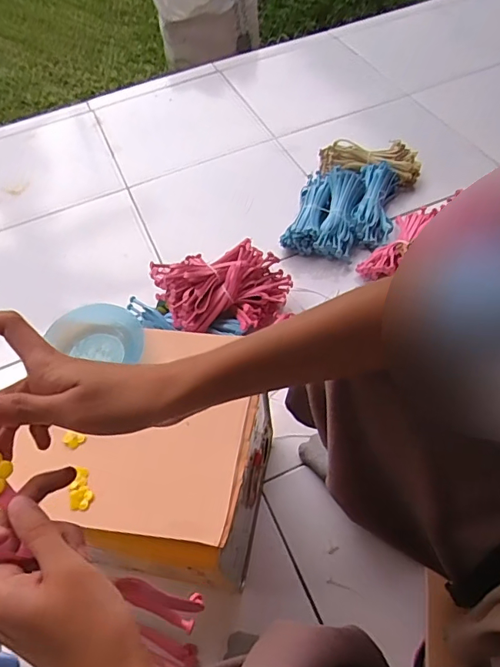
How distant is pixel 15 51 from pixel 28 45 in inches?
2.49

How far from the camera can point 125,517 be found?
477mm

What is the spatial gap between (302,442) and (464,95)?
0.99m

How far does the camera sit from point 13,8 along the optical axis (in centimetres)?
225.3

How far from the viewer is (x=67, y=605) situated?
233mm

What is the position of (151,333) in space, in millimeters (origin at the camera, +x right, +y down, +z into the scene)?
(-120, 0, 587)

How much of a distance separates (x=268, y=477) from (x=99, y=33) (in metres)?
2.16

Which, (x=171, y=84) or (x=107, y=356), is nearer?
(x=107, y=356)

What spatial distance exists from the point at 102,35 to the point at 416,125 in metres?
1.57

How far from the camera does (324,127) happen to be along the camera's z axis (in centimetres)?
120.5

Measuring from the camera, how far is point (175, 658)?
597 mm

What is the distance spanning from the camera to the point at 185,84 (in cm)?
137.8

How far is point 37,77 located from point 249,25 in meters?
0.89

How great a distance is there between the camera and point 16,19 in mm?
2219

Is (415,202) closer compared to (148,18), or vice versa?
(415,202)

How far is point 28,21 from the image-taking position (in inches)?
86.27

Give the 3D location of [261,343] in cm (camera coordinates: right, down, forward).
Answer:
(0.8, 0.6, 30.5)

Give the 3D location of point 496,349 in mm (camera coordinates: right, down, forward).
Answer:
(167, 11, 327)

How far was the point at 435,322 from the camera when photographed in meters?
0.32

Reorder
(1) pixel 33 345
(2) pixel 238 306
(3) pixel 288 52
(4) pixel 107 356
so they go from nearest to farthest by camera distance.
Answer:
(1) pixel 33 345 < (4) pixel 107 356 < (2) pixel 238 306 < (3) pixel 288 52

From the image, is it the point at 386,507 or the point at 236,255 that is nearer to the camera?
the point at 386,507

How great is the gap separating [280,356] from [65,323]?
39.1 cm

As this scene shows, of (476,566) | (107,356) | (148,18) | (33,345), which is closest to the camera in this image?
(33,345)
